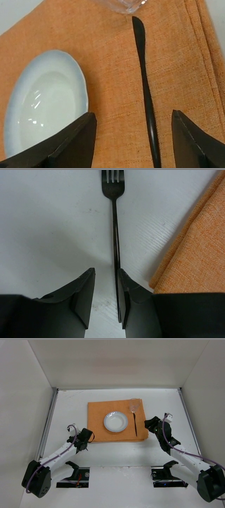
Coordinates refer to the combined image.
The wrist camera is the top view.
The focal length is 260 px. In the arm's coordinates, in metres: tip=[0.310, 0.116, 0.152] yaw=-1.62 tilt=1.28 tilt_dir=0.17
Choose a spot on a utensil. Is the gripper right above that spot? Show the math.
Utensil: at (147, 95)
Where the gripper would land: (214, 138)
Offset right in the image ≈ -0.068 m
Offset up in the image ≈ 0.053 m
Image right, in the arm's axes = (cos(yaw), sin(yaw)) = (cos(-1.62), sin(-1.62)) = (-0.049, -0.999)
Image up, in the arm's axes = (-sin(yaw), cos(yaw)) = (0.999, -0.049)
Move = offset right × image right + offset up × image up = -0.068 × (-0.049, -0.999) + 0.053 × (0.999, -0.049) = (0.056, 0.065) m
Target = tip + move = (0.310, 0.116) + (0.056, 0.065) = (0.366, 0.181) m
Length of the move = √(0.056² + 0.065²) = 0.086 m
Lined up (within 0.02 m)? 0.086 ≥ 0.02, so no
